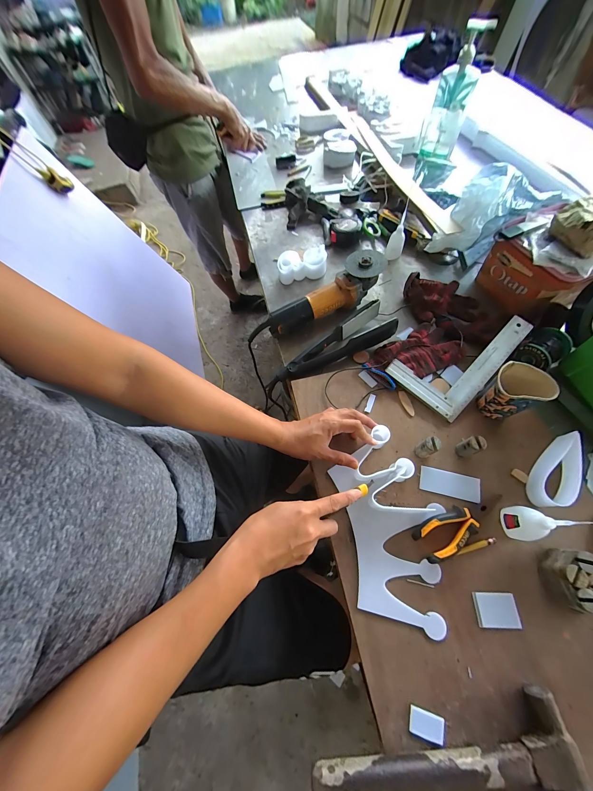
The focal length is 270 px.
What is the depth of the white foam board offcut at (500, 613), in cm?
37.3
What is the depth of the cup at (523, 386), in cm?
46.0
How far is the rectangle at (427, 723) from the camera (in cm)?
32.8
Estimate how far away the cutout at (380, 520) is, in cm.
41.6
